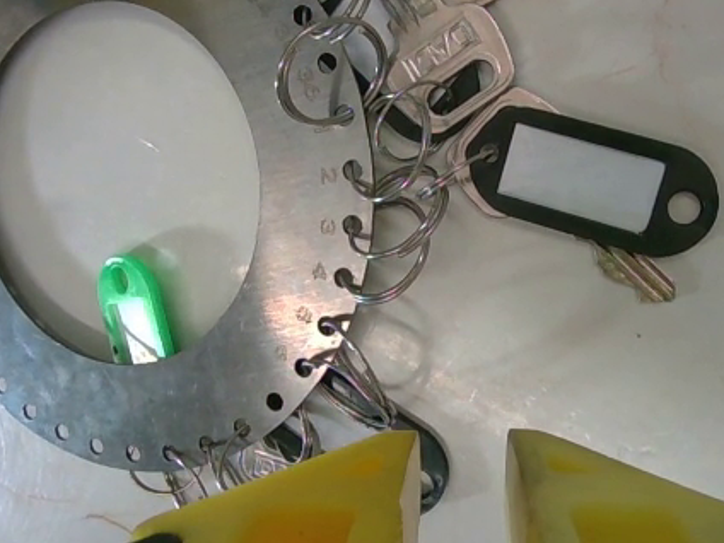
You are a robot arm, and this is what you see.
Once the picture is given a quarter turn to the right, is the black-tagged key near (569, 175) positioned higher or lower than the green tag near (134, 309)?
Lower.

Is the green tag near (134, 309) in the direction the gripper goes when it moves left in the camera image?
Yes.

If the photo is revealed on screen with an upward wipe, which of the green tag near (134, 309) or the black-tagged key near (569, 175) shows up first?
The green tag.

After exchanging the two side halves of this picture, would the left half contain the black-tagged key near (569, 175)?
Yes.

